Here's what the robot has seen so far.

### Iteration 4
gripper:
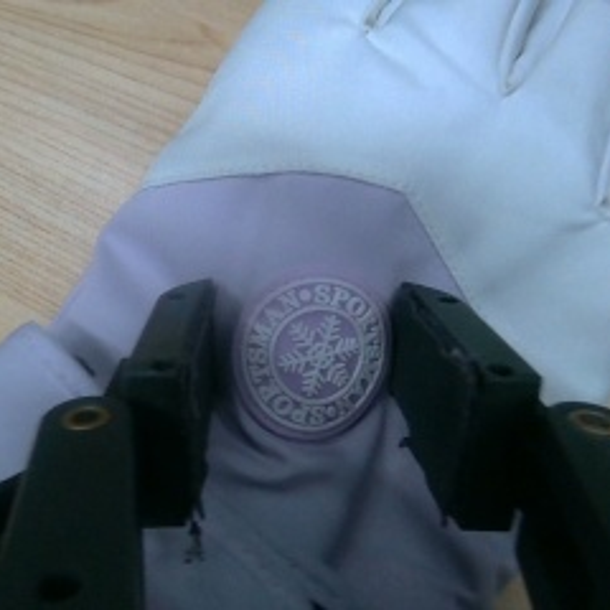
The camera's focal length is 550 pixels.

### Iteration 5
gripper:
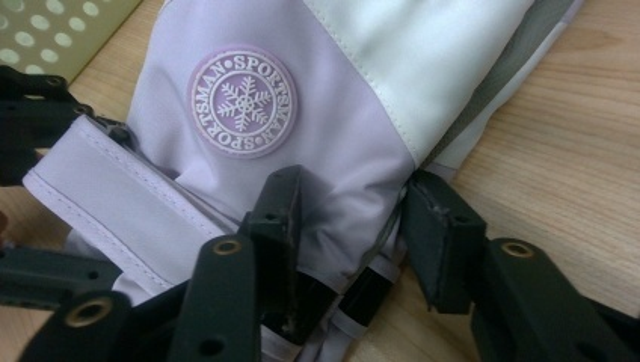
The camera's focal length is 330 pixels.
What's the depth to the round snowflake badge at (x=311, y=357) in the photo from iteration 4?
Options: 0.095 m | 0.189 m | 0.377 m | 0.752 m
0.095 m

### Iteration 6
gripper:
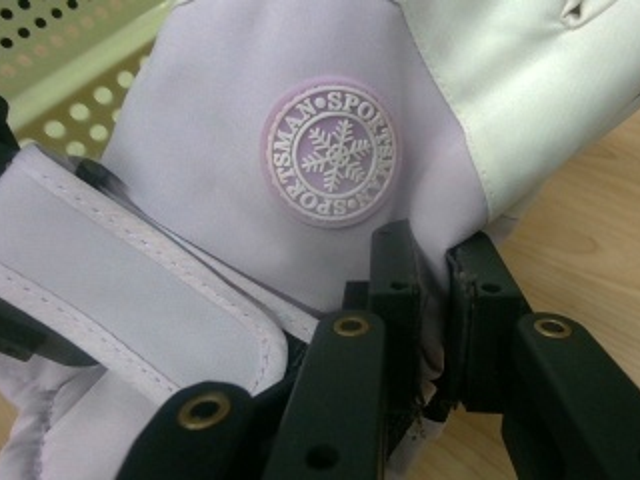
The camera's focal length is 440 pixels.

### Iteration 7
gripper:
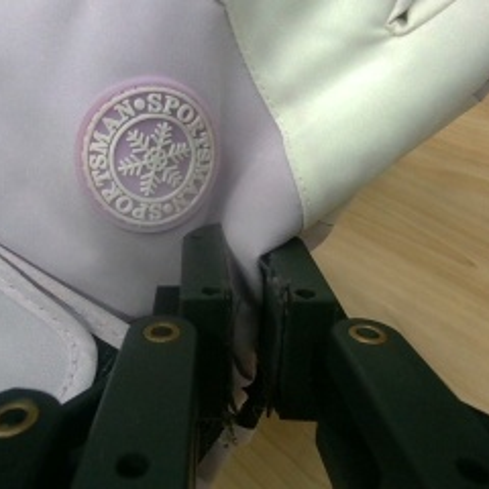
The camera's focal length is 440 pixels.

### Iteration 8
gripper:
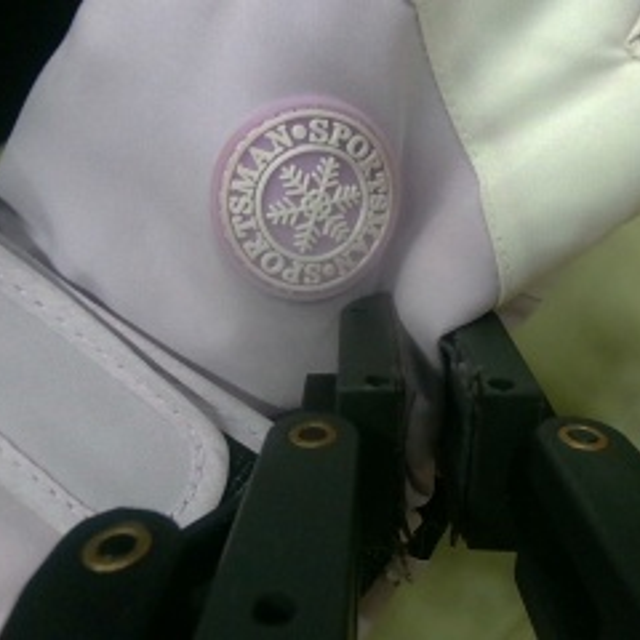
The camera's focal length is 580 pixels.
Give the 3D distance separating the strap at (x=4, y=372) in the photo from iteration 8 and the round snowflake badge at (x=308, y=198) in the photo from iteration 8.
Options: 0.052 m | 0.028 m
0.052 m
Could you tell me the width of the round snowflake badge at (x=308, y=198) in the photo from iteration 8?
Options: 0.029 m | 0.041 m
0.029 m
